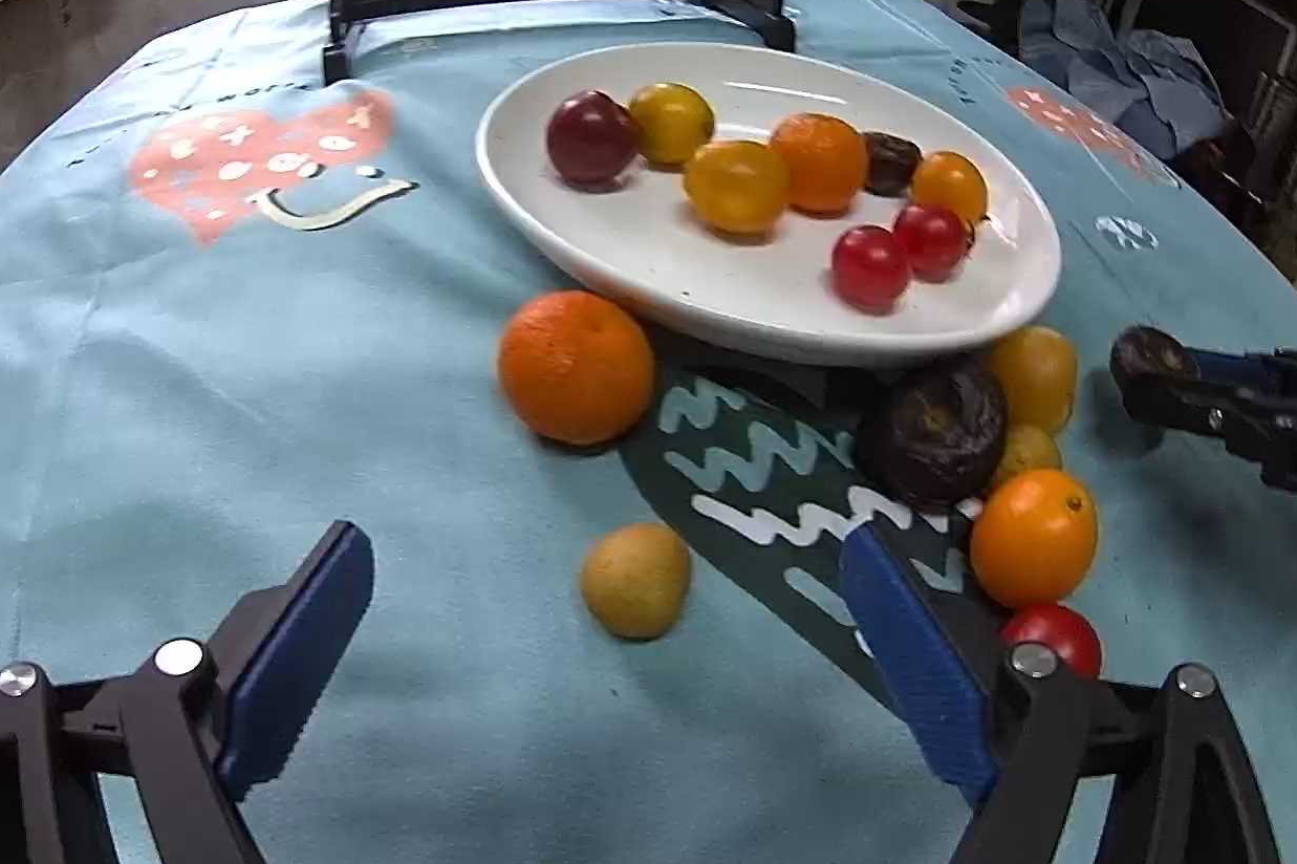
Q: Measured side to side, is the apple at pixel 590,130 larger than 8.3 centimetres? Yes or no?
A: No
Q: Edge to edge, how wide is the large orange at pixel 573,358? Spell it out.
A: Four centimetres
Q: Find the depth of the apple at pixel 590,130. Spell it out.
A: Twenty-five centimetres
